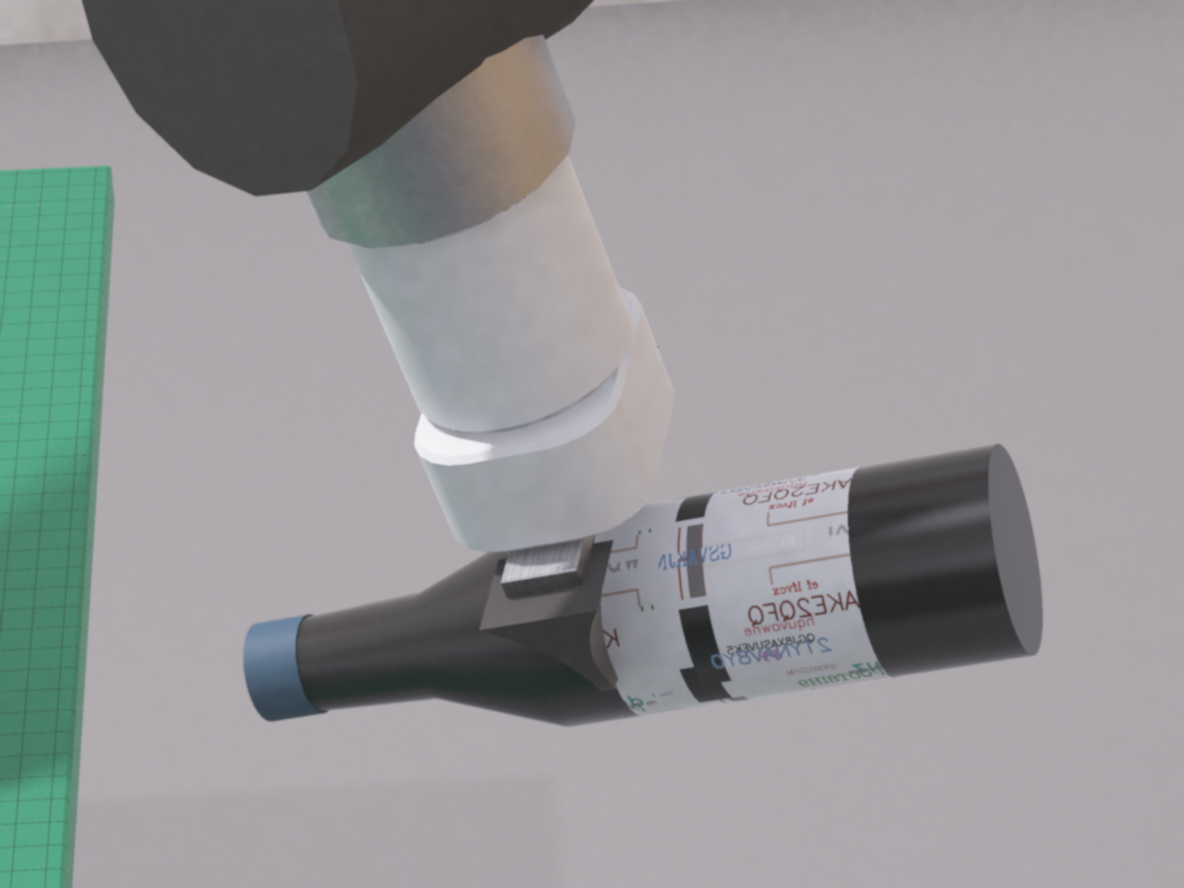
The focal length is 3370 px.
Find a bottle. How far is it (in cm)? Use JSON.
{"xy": [709, 604], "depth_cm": 93.7}
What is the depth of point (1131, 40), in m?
3.565
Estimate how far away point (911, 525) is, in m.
0.922
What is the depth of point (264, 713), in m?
1.002
